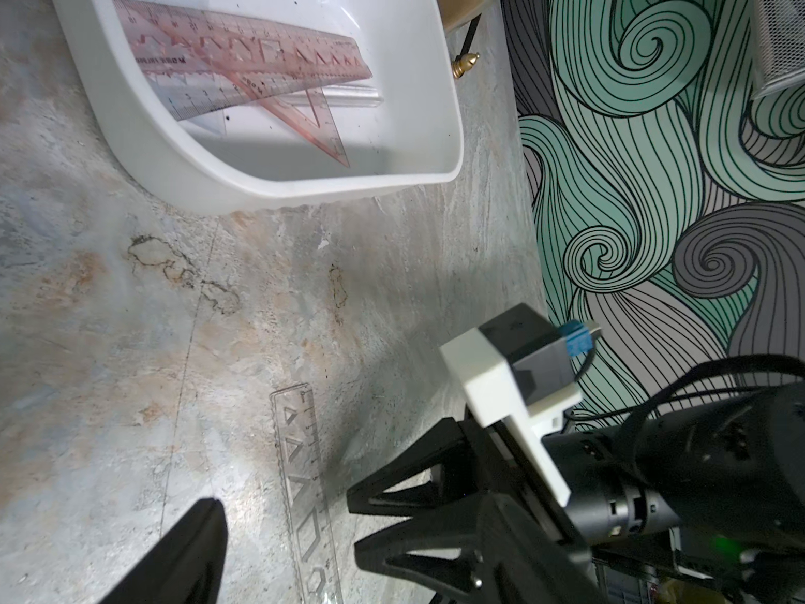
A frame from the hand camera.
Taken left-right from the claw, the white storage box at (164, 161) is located 6.7cm to the left.
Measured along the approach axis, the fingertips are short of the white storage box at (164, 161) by 7.2cm.
